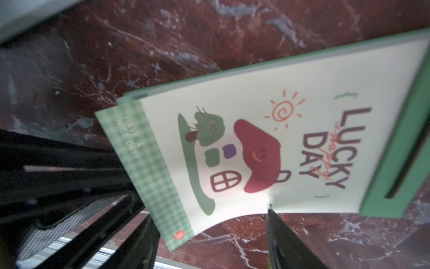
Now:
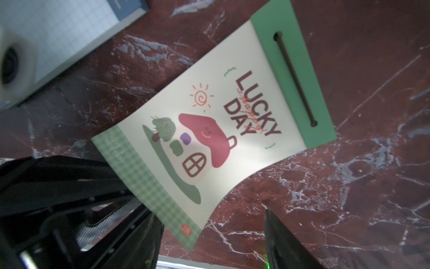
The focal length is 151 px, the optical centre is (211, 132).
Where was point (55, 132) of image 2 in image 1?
[49, 101]
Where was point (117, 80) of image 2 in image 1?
[162, 37]
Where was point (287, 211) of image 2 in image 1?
[329, 240]
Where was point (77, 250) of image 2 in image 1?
moved
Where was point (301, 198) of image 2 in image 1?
[354, 230]
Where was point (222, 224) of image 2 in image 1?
[247, 241]
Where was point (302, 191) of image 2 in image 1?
[358, 224]
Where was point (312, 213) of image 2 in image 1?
[357, 246]
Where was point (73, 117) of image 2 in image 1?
[80, 84]
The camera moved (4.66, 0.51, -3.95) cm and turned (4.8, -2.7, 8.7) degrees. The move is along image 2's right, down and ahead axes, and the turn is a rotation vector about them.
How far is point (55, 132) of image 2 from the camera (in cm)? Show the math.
Same point in image 1: (49, 101)
Lens distortion: small
With the camera's turn undone = (49, 101) rotated by (-4.8, 2.7, -8.7) degrees = (63, 138)
Parallax in x = 63 − 55 = 8 px, too small to triangulate
Depth by eye ≈ 14.1 cm
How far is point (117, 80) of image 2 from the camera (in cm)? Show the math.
Same point in image 1: (162, 37)
Lens distortion: small, but non-square pixels can throw off triangulation
Depth by eye ≈ 11.6 cm
